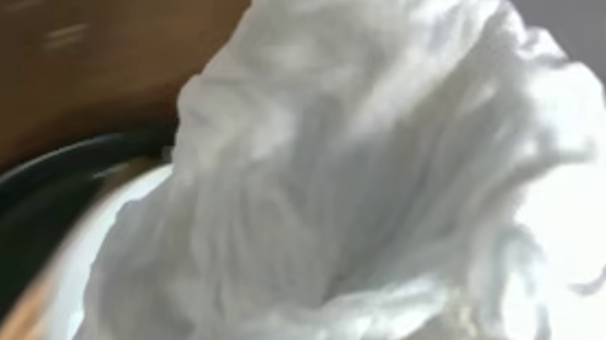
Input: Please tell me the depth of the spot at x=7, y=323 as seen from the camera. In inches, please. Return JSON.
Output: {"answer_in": 15.1}
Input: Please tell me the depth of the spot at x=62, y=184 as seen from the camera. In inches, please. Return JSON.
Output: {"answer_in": 15.0}
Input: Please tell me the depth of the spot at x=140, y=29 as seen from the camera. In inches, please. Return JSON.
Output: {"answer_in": 14.8}
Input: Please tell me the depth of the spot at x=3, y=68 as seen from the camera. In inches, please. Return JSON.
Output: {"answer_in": 15.8}
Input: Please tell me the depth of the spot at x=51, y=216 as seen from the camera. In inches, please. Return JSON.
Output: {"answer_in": 15.1}
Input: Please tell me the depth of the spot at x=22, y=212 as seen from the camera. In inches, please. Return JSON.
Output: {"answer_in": 15.2}
